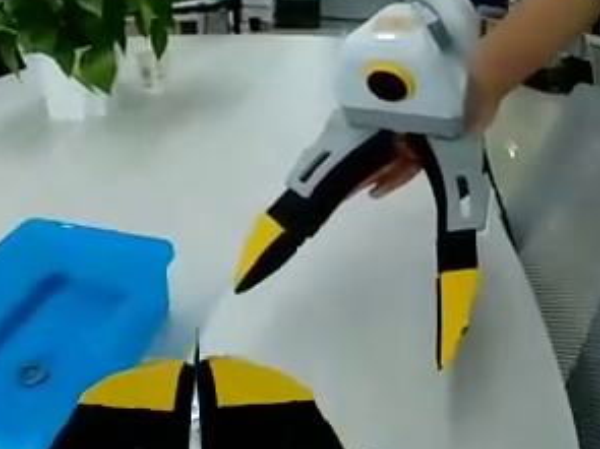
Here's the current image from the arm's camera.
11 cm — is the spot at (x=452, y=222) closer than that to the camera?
no
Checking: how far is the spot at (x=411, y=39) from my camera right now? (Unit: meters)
about 0.199 m
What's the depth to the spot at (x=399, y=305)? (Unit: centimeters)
about 30.6 cm
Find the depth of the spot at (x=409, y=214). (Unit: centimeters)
about 42.1 cm
